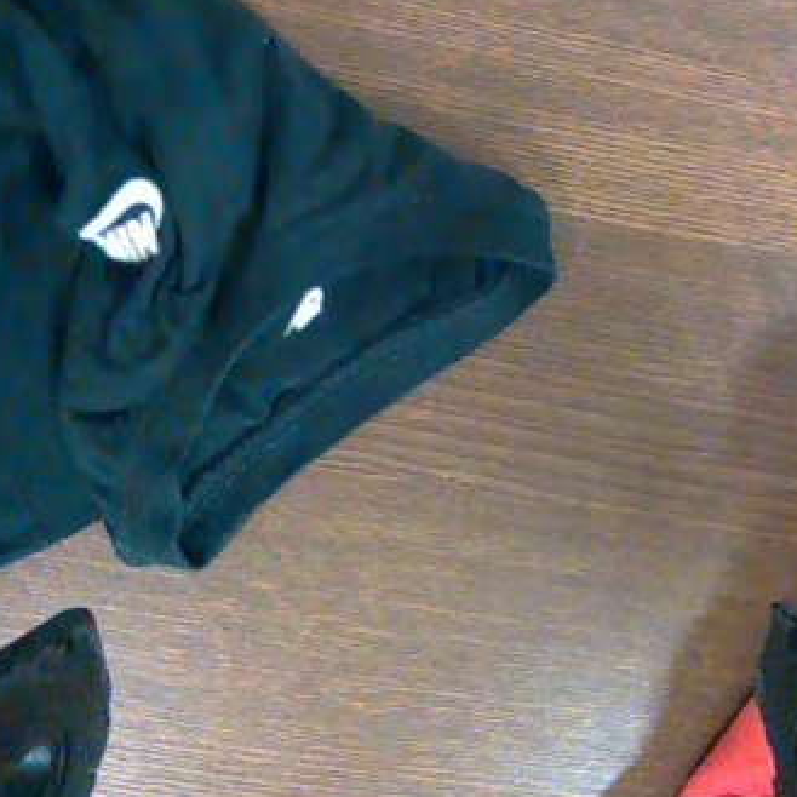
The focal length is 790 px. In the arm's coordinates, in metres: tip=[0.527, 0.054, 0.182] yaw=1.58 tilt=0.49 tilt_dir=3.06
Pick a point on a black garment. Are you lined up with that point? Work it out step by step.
Black garment: pixel (110, 267)
Spot straight below the gripper: (408, 478)
Error right in the image ≈ -0.101 m
Error up in the image ≈ 0.072 m
Image right, in the arm's axes = (cos(yaw), sin(yaw)) = (cos(1.58), sin(1.58)) = (-0.009, 1.000)
Image up, in the arm's axes = (-sin(yaw), cos(yaw)) = (-1.000, -0.009)
Move = error right × image right + error up × image up = -0.101 × (-0.009, 1.000) + 0.072 × (-1.000, -0.009) = (-0.071, -0.102) m
New position = tip + move = (0.527, 0.054) + (-0.071, -0.102) = (0.456, -0.048) m
Distance to move = √((-0.071)² + (-0.102)²) = 0.124 m
Lined up (within 0.02 m)? 0.124 ≥ 0.02, so no
